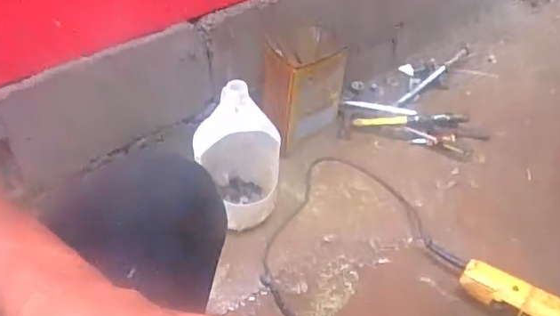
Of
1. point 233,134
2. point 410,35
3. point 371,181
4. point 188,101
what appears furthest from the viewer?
point 410,35

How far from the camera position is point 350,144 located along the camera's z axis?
122.8cm

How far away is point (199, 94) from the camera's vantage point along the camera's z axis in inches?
40.57

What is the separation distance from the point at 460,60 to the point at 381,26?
238 millimetres

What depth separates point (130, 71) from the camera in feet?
2.970

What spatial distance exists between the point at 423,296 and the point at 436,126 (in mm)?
465

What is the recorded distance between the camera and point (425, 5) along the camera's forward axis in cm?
141.1

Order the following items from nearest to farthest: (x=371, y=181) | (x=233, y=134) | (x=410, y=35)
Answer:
(x=233, y=134)
(x=371, y=181)
(x=410, y=35)

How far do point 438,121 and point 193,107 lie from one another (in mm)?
575

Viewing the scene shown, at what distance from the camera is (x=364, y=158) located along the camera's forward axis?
3.954ft

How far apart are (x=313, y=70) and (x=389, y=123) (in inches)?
11.69

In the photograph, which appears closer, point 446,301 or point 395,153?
point 446,301

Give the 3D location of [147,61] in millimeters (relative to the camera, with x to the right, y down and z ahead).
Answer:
(-246, -178, 916)

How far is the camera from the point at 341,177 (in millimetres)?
1125

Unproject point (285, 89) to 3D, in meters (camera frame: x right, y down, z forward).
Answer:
(0.012, -0.143, 1.052)

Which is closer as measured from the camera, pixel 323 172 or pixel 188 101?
pixel 188 101

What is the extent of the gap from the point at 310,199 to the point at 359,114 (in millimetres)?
312

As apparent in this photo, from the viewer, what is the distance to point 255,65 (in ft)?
3.403

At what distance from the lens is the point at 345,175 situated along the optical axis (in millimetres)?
1129

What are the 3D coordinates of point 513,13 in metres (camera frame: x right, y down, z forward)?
(0.751, -0.465, 1.657)

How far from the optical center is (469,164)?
115.4 cm

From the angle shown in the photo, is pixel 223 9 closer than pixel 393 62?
Yes

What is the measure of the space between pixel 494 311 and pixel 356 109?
598mm
